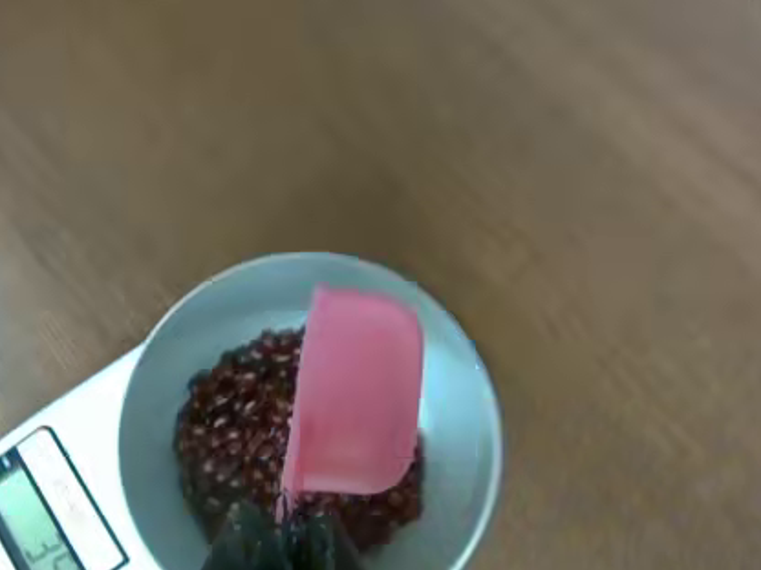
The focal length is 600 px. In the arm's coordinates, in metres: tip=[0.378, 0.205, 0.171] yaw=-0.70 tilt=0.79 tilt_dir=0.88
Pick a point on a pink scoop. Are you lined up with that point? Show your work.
Pink scoop: pixel (359, 379)
Where the gripper would land if lowered vertically: (297, 538)
Error right in the image ≈ 0.011 m
Error up in the image ≈ 0.025 m
Image right, in the arm's axes = (cos(yaw), sin(yaw)) = (cos(-0.70), sin(-0.70)) = (0.765, -0.644)
Image up, in the arm's axes = (-sin(yaw), cos(yaw)) = (0.644, 0.765)
Move = error right · image right + error up · image up = 0.011 · (0.765, -0.644) + 0.025 · (0.644, 0.765) = (0.025, 0.012) m
Target = tip + move = (0.378, 0.205) + (0.025, 0.012) = (0.403, 0.217) m
Length of the move = √(0.025² + 0.012²) = 0.028 m
Lined up (within 0.02 m)? 0.028 ≥ 0.02, so no
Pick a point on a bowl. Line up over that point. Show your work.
Bowl: pixel (249, 300)
Where the gripper would land if lowered vertically: (297, 538)
Error right in the image ≈ -0.018 m
Error up in the image ≈ 0.082 m
Image right, in the arm's axes = (cos(yaw), sin(yaw)) = (cos(-0.70), sin(-0.70)) = (0.765, -0.644)
Image up, in the arm's axes = (-sin(yaw), cos(yaw)) = (0.644, 0.765)
Move = error right · image right + error up · image up = -0.018 · (0.765, -0.644) + 0.082 · (0.644, 0.765) = (0.039, 0.074) m
Target = tip + move = (0.378, 0.205) + (0.039, 0.074) = (0.417, 0.279) m
Length of the move = √(0.039² + 0.074²) = 0.084 m
Lined up before the move (within 0.02 m)? 0.084 ≥ 0.02, so no
